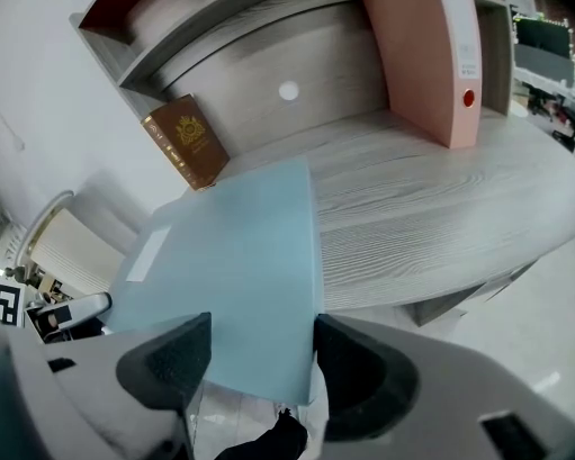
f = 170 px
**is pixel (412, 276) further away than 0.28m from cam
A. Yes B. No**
B. No

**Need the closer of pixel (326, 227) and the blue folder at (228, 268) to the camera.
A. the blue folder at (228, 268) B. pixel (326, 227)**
A. the blue folder at (228, 268)

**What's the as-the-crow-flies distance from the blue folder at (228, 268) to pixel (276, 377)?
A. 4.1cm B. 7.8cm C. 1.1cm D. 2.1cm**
B. 7.8cm

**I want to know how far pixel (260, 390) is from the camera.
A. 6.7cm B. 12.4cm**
A. 6.7cm

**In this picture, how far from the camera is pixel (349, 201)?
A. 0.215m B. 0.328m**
A. 0.215m

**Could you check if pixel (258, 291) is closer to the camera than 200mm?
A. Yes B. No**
A. Yes

